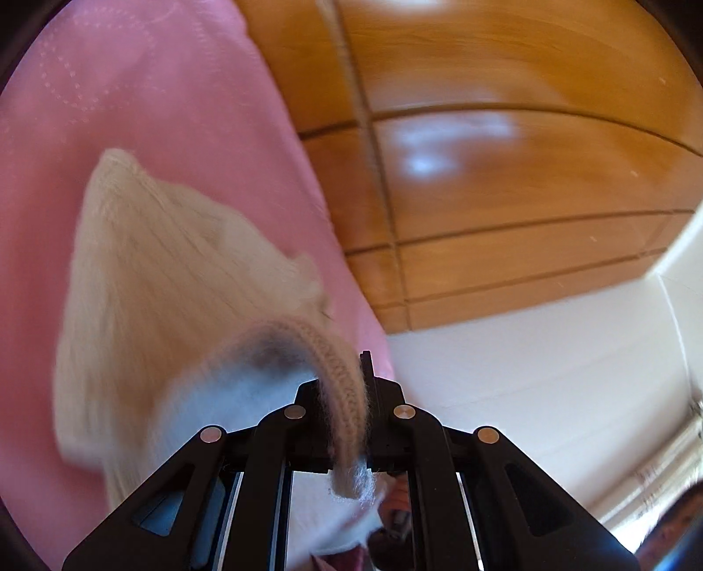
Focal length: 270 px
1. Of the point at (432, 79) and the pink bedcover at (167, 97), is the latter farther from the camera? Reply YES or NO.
NO.
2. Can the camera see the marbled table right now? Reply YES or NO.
NO.
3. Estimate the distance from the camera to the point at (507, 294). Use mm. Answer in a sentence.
From the lens, the point at (507, 294) is about 1037mm away.
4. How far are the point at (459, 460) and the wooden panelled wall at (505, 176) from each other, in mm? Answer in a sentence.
The point at (459, 460) and the wooden panelled wall at (505, 176) sit about 591mm from each other.
